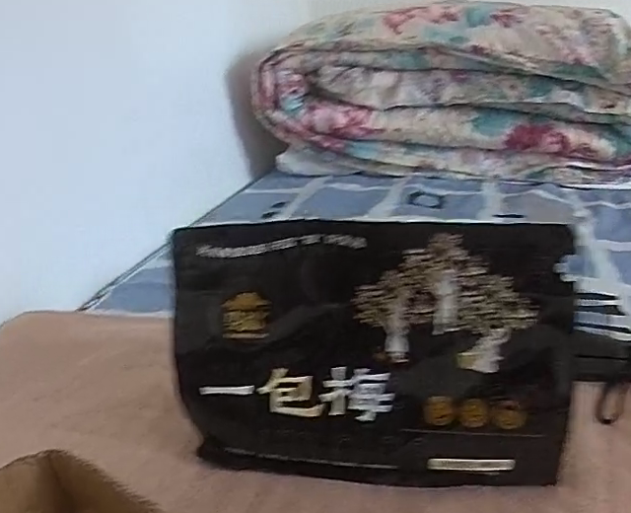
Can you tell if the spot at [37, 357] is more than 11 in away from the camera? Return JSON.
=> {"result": true}
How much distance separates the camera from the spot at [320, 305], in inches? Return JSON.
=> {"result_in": 13.5}
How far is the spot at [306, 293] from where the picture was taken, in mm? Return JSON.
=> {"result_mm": 345}
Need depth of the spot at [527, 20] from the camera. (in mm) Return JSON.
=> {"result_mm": 927}
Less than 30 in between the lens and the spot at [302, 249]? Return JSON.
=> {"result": true}
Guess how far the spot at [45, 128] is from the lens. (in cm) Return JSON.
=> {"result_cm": 65.1}
